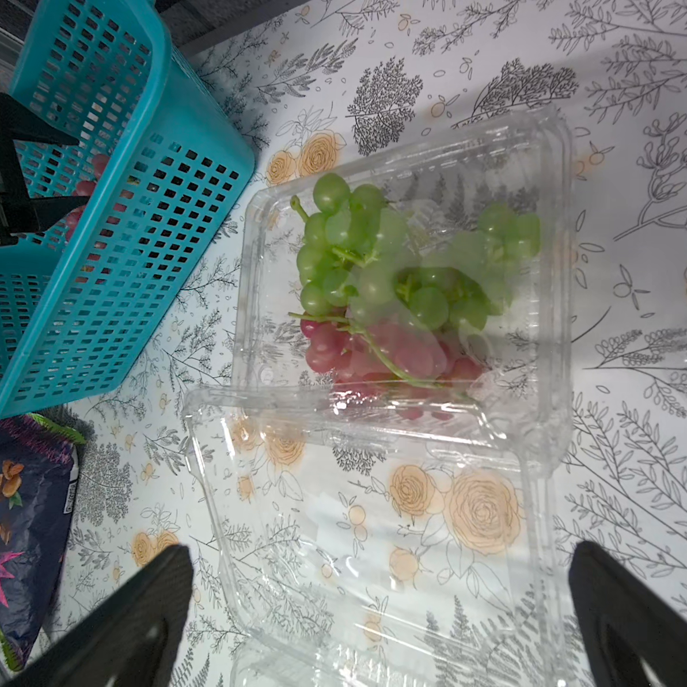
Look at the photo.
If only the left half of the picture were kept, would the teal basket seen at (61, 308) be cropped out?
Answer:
no
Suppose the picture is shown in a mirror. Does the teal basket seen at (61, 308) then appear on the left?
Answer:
no
